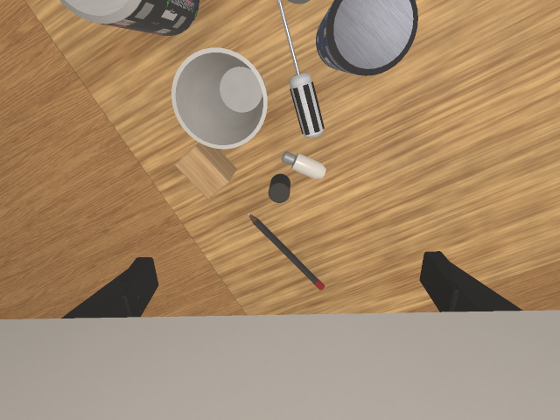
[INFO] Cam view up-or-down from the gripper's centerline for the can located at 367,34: Up
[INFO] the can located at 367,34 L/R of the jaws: Right
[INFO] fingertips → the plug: 23.2 cm
